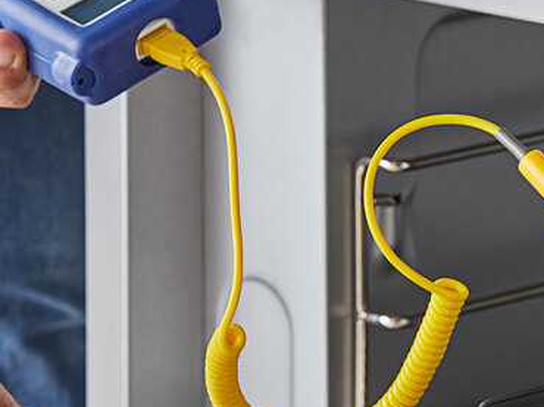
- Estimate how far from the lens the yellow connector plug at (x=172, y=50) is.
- 1.080 m or so.
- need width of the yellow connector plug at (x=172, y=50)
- It measures about 0.016 m.
